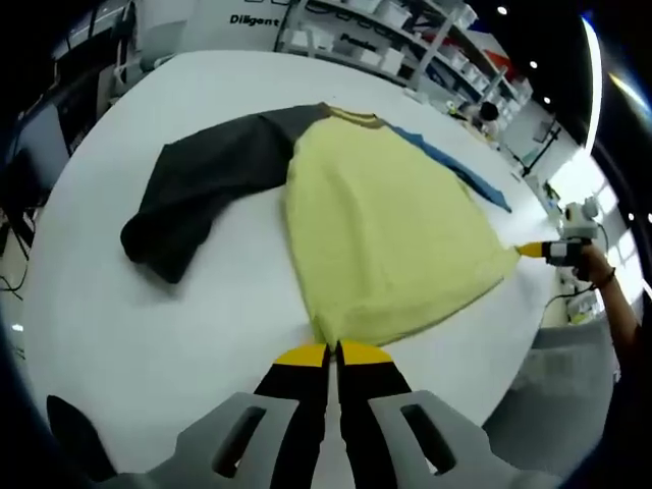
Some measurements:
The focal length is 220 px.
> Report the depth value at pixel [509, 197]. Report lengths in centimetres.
I'd estimate 54.1 cm.
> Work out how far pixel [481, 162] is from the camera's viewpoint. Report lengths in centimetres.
About 60.5 cm.
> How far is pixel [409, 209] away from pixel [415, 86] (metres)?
About 2.585 m.
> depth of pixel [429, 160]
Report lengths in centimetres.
About 35.5 cm.
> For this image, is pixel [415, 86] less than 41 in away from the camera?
no
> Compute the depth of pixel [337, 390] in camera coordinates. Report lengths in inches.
4.4 in, roughly.
